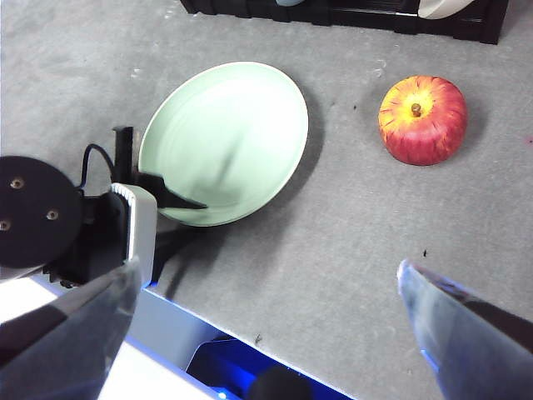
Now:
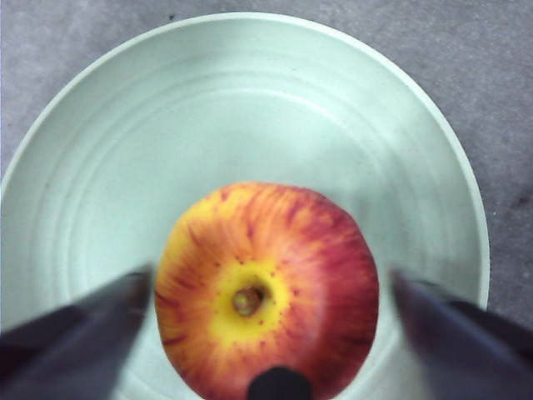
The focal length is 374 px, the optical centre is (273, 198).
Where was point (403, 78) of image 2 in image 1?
[276, 71]
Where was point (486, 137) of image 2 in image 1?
[318, 86]
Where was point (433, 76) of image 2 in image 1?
[297, 71]
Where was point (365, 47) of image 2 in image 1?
[262, 65]
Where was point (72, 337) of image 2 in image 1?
on the gripper
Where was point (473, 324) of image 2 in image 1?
on the gripper
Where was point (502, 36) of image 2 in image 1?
[321, 50]
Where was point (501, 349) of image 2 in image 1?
on the gripper
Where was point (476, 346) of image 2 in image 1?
on the gripper
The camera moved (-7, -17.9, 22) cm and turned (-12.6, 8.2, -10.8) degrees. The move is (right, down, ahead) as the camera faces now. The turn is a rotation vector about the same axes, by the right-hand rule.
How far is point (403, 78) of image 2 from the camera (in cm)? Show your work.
Match in image 1: (276, 71)
Lens distortion: small
Corrected for the turn = (276, 71) rotated by (12.6, -8.2, 10.8) degrees = (255, -32)
Shift in x = 255 - 403 = -148 px
Pixels from centre = 255 - 273 = -18 px
Depth = (focal length * move right - pixels from centre * move ahead) / shift = (374 * (-7) - (-18) * 22) / (-148) = (-2618 - (-396)) / (-148) = -2222 / (-148) = 15.0 cm
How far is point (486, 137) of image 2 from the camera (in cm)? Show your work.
Match in image 1: (318, 86)
Lens distortion: small
Corrected for the turn = (318, 86) rotated by (12.6, -8.2, 10.8) degrees = (296, -3)
Shift in x = 296 - 486 = -190 px
Pixels from centre = 296 - 273 = 23 px
Depth = (focal length * move right - pixels from centre * move ahead) / shift = (374 * (-7) - 23 * 22) / (-190) = (-2618 - 506) / (-190) = -3124 / (-190) = 16.4 cm
